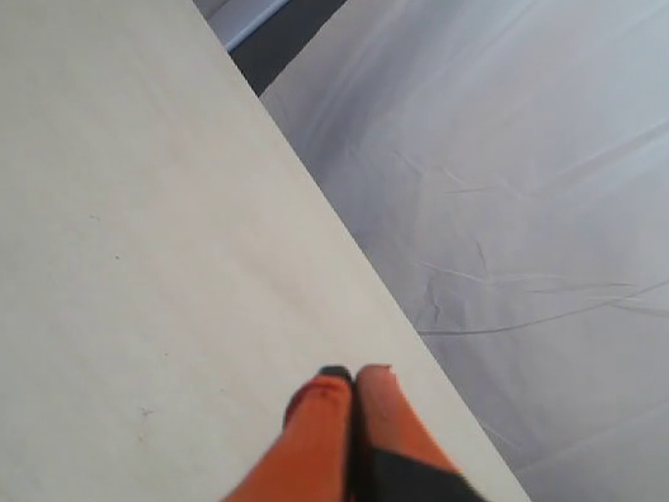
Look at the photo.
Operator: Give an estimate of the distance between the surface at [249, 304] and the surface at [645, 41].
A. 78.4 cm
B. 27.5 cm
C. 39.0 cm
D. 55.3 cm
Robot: D
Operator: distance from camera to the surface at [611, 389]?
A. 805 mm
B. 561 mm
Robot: A
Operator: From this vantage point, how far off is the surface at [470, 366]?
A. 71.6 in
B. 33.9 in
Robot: B
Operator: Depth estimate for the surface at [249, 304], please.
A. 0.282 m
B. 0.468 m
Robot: B
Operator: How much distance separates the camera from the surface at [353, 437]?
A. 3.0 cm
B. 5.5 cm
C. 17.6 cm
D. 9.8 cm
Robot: D
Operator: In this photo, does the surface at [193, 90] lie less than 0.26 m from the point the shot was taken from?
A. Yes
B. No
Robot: B
